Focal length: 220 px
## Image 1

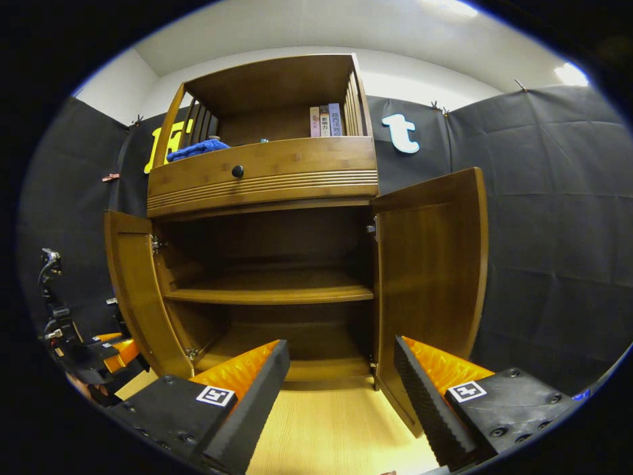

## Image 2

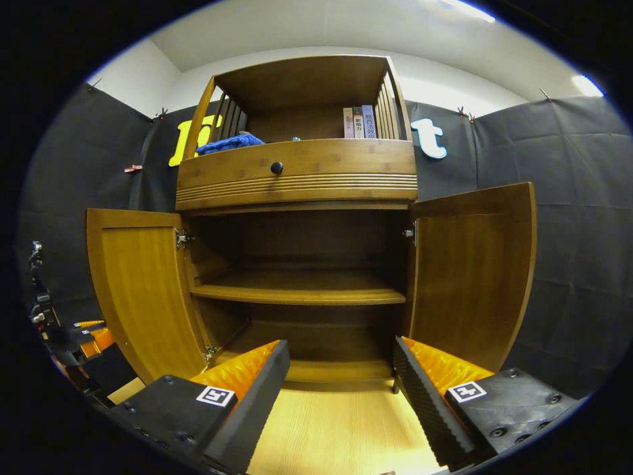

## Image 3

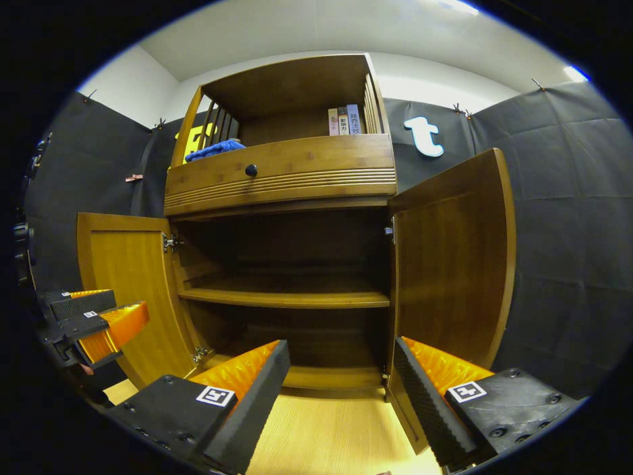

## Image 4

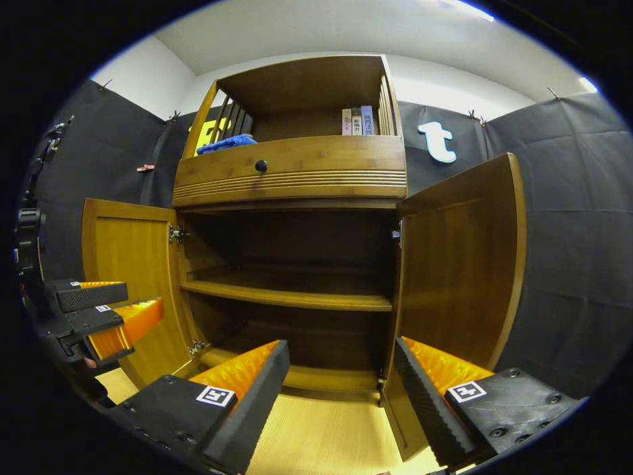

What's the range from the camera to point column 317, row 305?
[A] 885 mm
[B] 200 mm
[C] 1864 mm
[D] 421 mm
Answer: D
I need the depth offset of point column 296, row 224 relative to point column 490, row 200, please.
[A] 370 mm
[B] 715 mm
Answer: B
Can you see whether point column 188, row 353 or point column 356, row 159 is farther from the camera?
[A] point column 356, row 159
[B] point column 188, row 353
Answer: B
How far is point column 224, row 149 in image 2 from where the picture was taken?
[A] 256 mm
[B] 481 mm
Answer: B
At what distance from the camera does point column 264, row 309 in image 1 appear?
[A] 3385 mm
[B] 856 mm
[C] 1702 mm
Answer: B
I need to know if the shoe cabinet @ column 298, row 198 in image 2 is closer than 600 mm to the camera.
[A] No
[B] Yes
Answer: B
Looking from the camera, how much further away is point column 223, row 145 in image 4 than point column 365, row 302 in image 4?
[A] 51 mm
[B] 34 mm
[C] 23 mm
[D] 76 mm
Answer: D
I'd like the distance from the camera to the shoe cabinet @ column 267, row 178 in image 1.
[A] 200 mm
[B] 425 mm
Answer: B
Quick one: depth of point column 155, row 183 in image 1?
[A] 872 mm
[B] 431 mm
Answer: B
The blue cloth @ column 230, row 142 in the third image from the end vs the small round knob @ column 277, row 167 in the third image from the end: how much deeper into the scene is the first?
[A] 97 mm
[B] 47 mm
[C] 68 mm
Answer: C
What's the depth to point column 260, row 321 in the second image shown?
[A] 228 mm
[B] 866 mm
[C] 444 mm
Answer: B
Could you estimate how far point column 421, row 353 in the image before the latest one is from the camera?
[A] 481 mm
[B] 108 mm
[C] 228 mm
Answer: B
